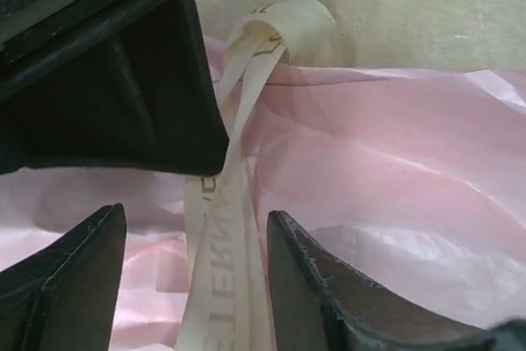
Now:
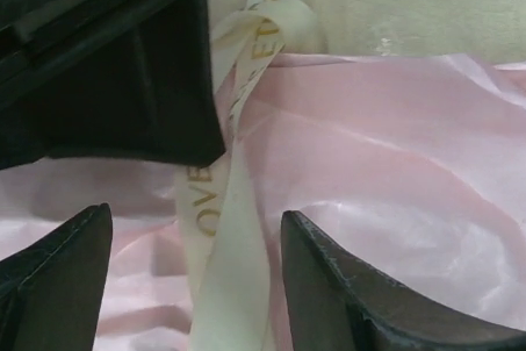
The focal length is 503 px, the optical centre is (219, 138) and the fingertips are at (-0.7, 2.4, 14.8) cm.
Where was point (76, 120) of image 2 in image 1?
[56, 132]
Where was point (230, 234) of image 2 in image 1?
[236, 251]
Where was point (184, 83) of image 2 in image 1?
[182, 91]
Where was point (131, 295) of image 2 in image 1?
[133, 309]
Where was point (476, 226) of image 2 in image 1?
[515, 260]
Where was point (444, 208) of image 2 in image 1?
[477, 238]
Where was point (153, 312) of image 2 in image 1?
[154, 327]
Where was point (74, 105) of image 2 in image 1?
[53, 116]
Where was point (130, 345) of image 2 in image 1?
out of view
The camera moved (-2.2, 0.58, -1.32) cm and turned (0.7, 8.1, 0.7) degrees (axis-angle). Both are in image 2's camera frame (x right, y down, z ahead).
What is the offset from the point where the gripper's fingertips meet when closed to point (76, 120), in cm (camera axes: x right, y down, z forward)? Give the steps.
Same point in image 1: (56, 132)
Lens distortion: small
Corrected for the turn = (56, 132) rotated by (-0.7, -8.1, -0.7) degrees = (-27, 141)
Shift in x = -27 - 76 = -103 px
Pixels from centre = -27 - 219 = -246 px
Depth = (focal length * move right - pixels from centre * move ahead) / shift = (503 * (-2.2) - (-246) * (-1.32)) / (-103) = (-1106.6 - 324.72) / (-103) = -1431.32 / (-103) = 13.9 cm
Right of the camera = (x - centre x) * depth / focal length = (76 - 219) * 13.9 / 503 = -4.0 cm
Down from the camera = (y - centre y) * depth / focal length = (120 - 138) * 13.9 / 503 = -0.5 cm
From the fingertips = (right, down, depth) - fingertips = (-4.0, -0.5, 13.9) - (-0.7, 2.4, 14.8) = (-3.3, -2.9, -0.9) cm
If I closed now, would that point be between the fingertips? no
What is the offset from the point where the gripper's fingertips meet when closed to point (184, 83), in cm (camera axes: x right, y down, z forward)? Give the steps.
Same point in image 1: (182, 91)
Lens distortion: small
Corrected for the turn = (182, 91) rotated by (-0.7, -8.1, -0.7) degrees = (109, 97)
Shift in x = 109 - 184 = -75 px
Pixels from centre = 109 - 219 = -110 px
Depth = (focal length * move right - pixels from centre * move ahead) / shift = (503 * (-2.2) - (-110) * (-1.32)) / (-75) = (-1106.6 - 145.2) / (-75) = -1251.8 / (-75) = 16.7 cm
Right of the camera = (x - centre x) * depth / focal length = (184 - 219) * 16.7 / 503 = -1.2 cm
Down from the camera = (y - centre y) * depth / focal length = (83 - 138) * 16.7 / 503 = -1.8 cm
From the fingertips = (right, down, depth) - fingertips = (-1.2, -1.8, 16.7) - (-0.7, 2.4, 14.8) = (-0.5, -4.2, 1.9) cm
If I closed now, would that point be between the fingertips? no
